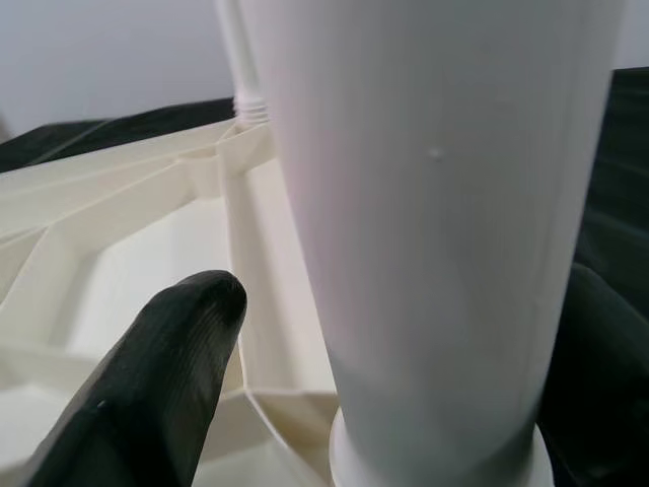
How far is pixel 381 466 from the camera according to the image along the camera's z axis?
0.070 meters

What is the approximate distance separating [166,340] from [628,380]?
0.068 metres

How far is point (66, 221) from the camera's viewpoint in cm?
27.6

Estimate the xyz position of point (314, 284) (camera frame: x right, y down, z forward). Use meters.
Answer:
(-0.002, 0.007, 0.063)

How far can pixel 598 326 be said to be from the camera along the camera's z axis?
61mm

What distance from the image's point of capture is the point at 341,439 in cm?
7.8

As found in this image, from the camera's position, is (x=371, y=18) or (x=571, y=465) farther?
(x=571, y=465)

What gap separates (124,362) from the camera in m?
0.061

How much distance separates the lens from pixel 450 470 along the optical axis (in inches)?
2.59

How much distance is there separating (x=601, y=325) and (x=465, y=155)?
37mm

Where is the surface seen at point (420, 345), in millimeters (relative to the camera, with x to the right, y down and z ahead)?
(13, 15, 56)

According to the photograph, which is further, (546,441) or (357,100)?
(546,441)

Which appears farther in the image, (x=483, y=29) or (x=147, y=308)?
(x=147, y=308)

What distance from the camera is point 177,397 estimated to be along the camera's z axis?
6.2cm

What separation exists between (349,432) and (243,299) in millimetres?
42

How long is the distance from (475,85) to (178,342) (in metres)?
0.057

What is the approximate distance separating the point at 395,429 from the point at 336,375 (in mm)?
13

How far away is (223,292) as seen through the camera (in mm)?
85

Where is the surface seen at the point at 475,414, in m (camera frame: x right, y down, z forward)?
(0.022, 0.026, 0.061)

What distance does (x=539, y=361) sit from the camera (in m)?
0.062

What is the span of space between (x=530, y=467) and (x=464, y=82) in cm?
6.5
